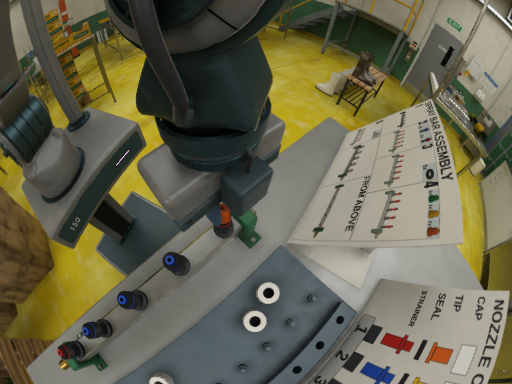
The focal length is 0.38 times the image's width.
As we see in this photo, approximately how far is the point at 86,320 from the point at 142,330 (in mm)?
144

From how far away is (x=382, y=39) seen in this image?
9.333 ft

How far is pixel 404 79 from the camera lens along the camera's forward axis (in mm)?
3119

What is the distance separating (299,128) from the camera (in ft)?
5.820

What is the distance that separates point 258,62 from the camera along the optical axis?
8.3 centimetres

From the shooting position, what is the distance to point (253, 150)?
116 millimetres

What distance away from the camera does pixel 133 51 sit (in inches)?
107.70

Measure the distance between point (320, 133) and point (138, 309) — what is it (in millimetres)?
607

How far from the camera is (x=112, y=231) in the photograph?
2.430 ft

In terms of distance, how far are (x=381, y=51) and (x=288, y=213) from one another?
207.66 inches

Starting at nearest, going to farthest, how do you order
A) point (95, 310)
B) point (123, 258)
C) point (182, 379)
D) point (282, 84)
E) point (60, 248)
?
1. point (182, 379)
2. point (95, 310)
3. point (123, 258)
4. point (60, 248)
5. point (282, 84)

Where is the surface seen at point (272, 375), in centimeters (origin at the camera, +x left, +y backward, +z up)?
(-2.9, -22.8, -32.0)

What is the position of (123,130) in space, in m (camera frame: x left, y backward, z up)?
(0.322, -0.376, 0.149)

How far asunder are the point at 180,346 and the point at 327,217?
1.159 feet

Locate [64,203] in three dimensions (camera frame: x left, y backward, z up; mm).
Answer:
(408, -266, -24)

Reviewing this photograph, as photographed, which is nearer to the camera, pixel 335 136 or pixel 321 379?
pixel 321 379

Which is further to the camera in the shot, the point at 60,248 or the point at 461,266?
the point at 60,248

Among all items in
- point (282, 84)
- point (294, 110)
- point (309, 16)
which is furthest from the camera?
point (309, 16)

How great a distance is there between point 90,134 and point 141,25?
0.544 meters

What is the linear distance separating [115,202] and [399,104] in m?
4.176

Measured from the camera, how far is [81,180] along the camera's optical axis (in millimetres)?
298

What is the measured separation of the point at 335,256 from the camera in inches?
14.20
